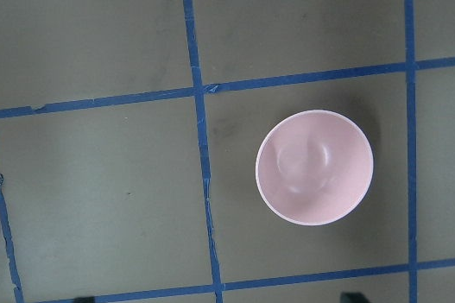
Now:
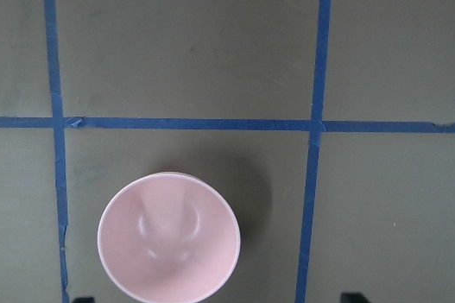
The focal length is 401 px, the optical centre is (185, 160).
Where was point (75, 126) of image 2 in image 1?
[213, 91]
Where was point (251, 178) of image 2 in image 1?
[362, 116]
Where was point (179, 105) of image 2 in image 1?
[297, 63]
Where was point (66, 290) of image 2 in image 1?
[212, 236]
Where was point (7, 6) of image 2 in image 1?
[152, 0]
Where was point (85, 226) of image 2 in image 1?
[225, 177]
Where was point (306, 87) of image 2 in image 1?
[399, 35]
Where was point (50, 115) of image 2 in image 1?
[191, 85]
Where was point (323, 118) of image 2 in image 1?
[416, 59]
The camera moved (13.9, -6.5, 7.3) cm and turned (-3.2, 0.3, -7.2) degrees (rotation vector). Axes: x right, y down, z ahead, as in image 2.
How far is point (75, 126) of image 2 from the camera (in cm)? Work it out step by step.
Match in image 1: (213, 91)
Lens distortion: small
With the camera's turn undone = (213, 91) rotated by (3.2, -0.3, 7.2) degrees = (221, 72)
Parallax in x = 221 - 75 = 146 px
Pixels from centre = 221 - 185 = 36 px
Depth = (focal length * move right - pixels from centre * move ahead) / parallax = (401 * 13.9 - 36 * 7.3) / 146 = (5573.9 - 262.8) / 146 = 5311.1 / 146 = 36.4 cm
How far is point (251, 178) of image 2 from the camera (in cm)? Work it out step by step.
Match in image 1: (362, 116)
Lens distortion: small
With the camera's turn undone = (362, 116) rotated by (3.2, -0.3, 7.2) degrees = (366, 116)
Parallax in x = 366 - 251 = 115 px
Pixels from centre = 366 - 185 = 181 px
Depth = (focal length * move right - pixels from centre * move ahead) / parallax = (401 * 13.9 - 181 * 7.3) / 115 = (5573.9 - 1321.3) / 115 = 4252.6 / 115 = 37.0 cm
